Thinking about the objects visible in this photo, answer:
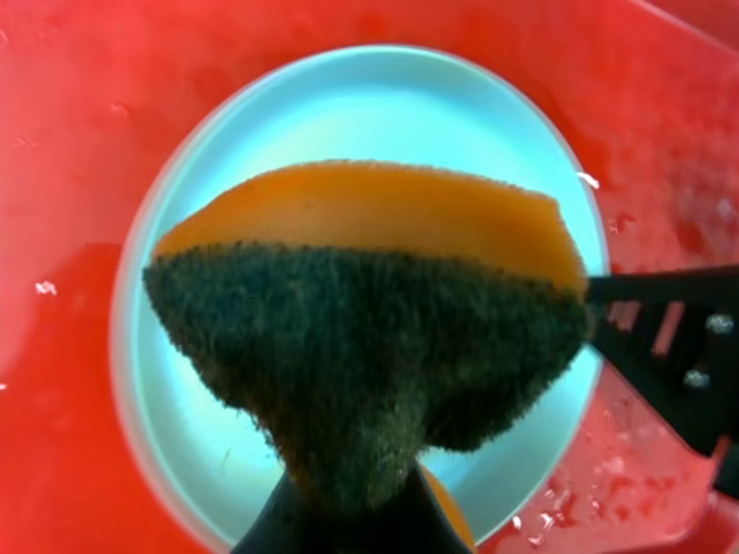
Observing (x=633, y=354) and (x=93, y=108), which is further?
(x=633, y=354)

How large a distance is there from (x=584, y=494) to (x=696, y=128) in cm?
19.4

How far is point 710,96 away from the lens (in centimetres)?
26.0

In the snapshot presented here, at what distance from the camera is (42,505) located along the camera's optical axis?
148 millimetres

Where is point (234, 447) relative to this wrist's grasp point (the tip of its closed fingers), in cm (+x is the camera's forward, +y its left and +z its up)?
(7.6, 4.3, -2.5)

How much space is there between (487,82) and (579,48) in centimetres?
6.6

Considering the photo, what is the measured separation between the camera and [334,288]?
0.202 ft

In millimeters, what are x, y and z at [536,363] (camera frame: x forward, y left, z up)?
(68, -22, -12)

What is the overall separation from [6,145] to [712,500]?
378 millimetres

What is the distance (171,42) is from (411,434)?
143 mm

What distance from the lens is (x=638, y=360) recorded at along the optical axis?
0.621 ft

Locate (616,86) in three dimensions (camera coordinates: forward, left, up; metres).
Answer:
(0.231, -0.113, 0.087)

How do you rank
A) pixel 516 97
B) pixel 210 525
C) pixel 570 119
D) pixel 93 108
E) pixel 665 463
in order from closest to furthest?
pixel 93 108
pixel 210 525
pixel 516 97
pixel 570 119
pixel 665 463

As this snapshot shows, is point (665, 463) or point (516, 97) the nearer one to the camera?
point (516, 97)

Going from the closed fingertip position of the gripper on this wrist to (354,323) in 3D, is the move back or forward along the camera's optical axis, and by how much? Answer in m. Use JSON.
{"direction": "back", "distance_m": 0.033}

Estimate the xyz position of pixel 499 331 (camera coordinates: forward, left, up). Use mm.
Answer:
(64, -17, -7)

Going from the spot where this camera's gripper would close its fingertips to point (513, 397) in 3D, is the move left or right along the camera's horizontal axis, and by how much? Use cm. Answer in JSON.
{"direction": "right", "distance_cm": 2.4}

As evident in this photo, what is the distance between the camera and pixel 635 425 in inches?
10.17

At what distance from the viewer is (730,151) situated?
271 millimetres

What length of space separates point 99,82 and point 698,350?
0.702ft

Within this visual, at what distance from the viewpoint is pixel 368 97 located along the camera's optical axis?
7.01 inches

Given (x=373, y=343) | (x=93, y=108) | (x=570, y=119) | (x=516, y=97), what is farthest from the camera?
(x=570, y=119)

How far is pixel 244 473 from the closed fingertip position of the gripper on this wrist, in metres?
0.095

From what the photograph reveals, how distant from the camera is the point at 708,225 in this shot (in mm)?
269

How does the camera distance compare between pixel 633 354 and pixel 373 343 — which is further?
pixel 633 354

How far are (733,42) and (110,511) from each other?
350 millimetres

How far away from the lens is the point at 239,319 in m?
0.063
